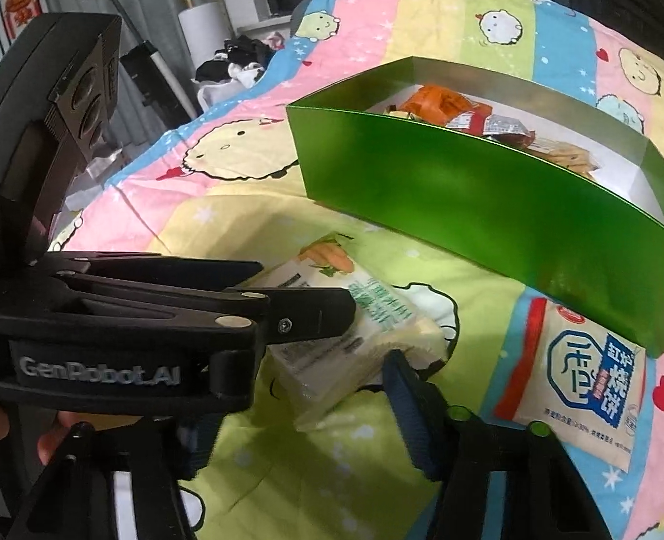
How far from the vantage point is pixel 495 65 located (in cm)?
33.0

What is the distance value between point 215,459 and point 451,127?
22.3 centimetres

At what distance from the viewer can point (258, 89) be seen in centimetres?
39.2

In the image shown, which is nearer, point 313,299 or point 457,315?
point 313,299

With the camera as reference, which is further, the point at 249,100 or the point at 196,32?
the point at 196,32

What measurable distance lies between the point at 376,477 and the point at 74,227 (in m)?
0.321

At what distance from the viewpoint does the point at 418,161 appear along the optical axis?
0.429 feet

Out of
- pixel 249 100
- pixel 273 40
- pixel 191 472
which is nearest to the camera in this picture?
pixel 191 472

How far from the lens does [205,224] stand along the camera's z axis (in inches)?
8.04

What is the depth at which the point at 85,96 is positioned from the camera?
61 mm

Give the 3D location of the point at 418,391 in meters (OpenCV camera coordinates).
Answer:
(0.028, 0.039, 0.087)

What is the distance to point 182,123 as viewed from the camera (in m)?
1.072

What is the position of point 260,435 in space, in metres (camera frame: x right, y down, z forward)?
(-0.029, 0.069, 0.108)

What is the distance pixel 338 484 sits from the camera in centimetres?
9.3

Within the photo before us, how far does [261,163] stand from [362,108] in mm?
100

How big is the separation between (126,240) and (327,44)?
1.506ft

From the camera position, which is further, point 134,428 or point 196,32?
point 196,32

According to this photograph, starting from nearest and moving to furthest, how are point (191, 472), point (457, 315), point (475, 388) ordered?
point (191, 472)
point (475, 388)
point (457, 315)

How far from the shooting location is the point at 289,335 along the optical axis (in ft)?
0.315

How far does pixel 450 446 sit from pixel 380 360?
49 millimetres

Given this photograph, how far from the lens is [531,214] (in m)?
0.110

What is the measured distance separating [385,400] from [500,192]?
0.102 metres

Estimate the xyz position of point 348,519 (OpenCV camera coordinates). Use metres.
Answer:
(0.009, 0.093, 0.082)
